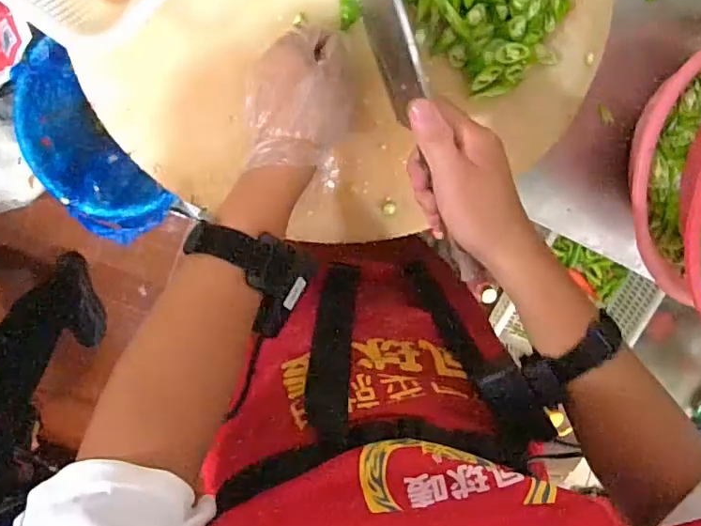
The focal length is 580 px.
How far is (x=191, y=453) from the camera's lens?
1.070 ft

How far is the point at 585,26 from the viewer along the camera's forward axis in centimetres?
45.2

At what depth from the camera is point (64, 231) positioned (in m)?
1.429

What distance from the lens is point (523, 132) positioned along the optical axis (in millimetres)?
494

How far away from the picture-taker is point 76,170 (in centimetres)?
97.0

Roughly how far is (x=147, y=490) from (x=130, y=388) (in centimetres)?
6.1

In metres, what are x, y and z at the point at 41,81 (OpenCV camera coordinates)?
(-0.546, -0.317, 0.883)

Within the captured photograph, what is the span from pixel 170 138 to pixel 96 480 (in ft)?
0.939

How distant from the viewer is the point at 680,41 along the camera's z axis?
19.98 inches

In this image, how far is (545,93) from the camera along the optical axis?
475 millimetres

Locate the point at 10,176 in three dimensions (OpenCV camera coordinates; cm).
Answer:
(-78.9, -19.5, 116.8)

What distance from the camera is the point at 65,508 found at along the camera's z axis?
268 millimetres

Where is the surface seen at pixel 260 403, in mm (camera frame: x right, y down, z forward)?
(-69, 108, 432)

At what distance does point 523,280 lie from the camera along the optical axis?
36.4 centimetres
